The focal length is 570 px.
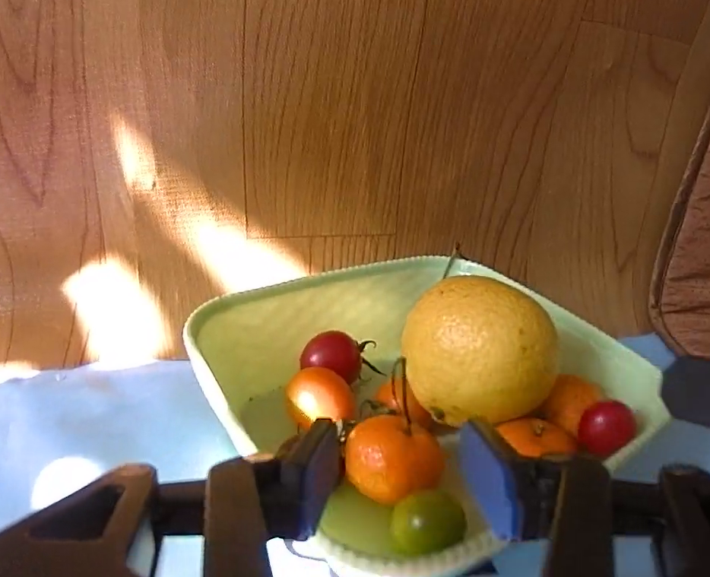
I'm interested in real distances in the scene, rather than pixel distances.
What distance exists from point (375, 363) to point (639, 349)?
182 mm

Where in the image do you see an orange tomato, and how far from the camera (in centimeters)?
(319, 397), 24.4 centimeters

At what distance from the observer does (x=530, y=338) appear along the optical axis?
205mm

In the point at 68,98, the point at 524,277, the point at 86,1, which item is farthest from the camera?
the point at 524,277

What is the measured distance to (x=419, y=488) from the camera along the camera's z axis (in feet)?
0.656

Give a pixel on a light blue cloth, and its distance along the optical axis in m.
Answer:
[15, 432], 0.236 m

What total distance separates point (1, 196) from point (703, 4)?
44.3 centimetres

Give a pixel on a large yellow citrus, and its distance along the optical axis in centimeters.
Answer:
(479, 348), 20.6 centimeters

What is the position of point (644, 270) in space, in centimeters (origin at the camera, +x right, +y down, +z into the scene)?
(21.2, -1.4, 37.9)

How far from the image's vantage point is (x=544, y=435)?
0.211m

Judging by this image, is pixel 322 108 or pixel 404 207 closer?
pixel 322 108

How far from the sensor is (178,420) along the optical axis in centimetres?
25.5

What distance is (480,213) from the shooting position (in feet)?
1.126

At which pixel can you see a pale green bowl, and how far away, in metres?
[220,325], 0.264 metres

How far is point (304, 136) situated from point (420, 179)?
7.3cm

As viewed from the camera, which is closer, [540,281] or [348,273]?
[348,273]

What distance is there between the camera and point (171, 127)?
28.6cm

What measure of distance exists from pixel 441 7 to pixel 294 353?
193 millimetres

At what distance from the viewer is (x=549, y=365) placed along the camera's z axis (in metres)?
0.210

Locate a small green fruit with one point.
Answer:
(427, 523)

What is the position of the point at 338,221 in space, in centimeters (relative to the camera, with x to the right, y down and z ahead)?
(-1.0, -3.9, 33.4)

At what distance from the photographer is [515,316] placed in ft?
0.682
